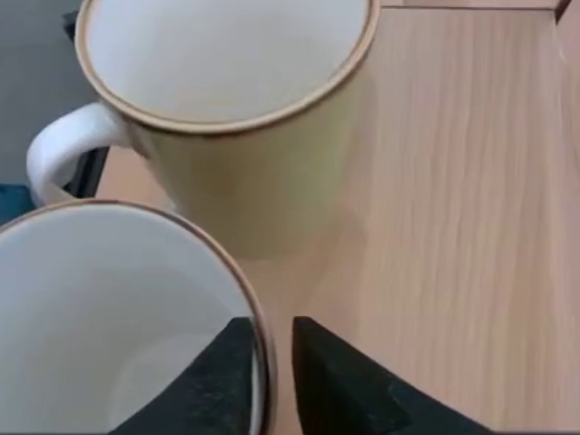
Does the red-brown mug at (61, 338) sit on the left-hand side of the gripper in this picture? Return JSON.
=> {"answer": true}
How far ahead of the fingertips, along the gripper's axis, is the red-brown mug at (61, 338) in cm? Return JSON.
=> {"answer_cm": 2.5}
